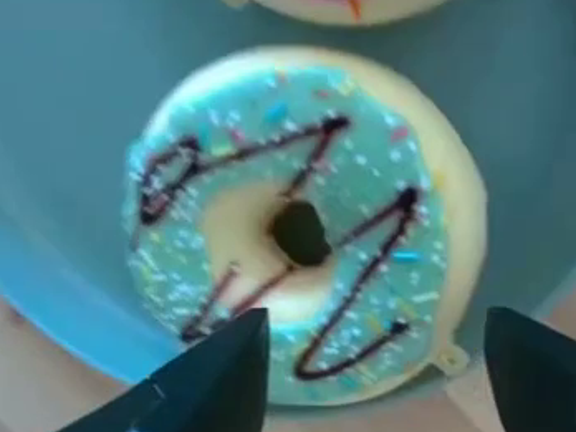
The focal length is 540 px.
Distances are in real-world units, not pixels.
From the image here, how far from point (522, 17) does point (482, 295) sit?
6.7 centimetres

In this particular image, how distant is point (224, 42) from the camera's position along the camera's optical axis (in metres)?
0.146

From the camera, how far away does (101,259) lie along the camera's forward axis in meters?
0.169

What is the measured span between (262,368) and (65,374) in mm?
120

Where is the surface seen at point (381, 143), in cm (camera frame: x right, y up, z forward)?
(1.8, 1.4, 10.1)

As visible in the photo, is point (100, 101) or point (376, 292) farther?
point (100, 101)

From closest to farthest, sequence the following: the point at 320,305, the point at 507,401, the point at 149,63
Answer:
the point at 507,401 < the point at 320,305 < the point at 149,63

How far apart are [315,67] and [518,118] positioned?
5.3cm

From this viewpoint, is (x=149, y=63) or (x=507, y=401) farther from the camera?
(x=149, y=63)

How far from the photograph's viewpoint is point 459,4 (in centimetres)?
12.3

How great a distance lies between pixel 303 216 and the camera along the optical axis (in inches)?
4.89

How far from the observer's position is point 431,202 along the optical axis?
0.101 m

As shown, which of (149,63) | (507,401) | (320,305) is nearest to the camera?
(507,401)

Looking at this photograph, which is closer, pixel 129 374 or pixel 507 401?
pixel 507 401

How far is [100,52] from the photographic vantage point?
0.156 meters

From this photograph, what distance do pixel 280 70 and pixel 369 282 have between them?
46 mm

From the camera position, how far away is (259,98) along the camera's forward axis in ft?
0.357

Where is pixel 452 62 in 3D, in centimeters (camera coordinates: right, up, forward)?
(3.9, 3.6, 12.6)

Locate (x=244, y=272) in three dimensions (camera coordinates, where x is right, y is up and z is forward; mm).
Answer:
(-10, -13, 124)

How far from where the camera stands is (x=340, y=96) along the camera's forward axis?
102 millimetres

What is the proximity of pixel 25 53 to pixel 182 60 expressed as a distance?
0.159ft

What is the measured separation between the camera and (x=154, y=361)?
160mm

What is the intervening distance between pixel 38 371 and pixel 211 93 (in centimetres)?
13.0
